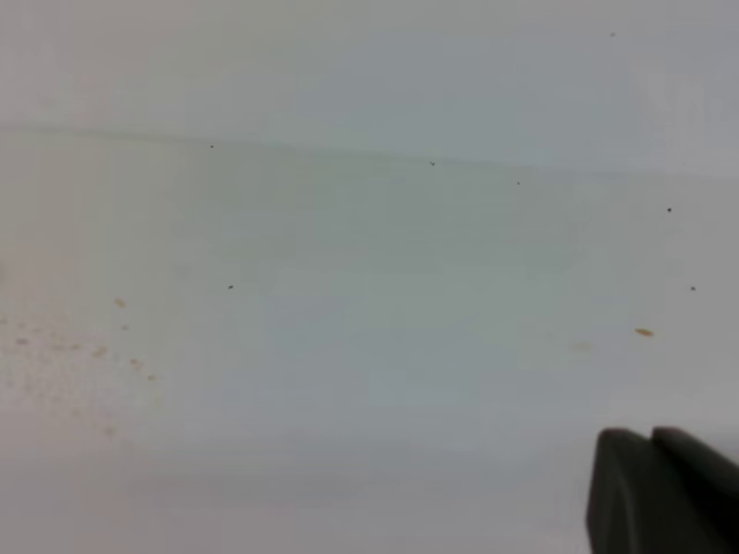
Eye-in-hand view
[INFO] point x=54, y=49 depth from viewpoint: 53.0cm
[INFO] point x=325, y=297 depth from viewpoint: 43.9cm
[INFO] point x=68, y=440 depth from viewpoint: 32.0cm
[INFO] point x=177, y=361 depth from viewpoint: 37.0cm
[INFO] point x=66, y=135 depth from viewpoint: 52.1cm
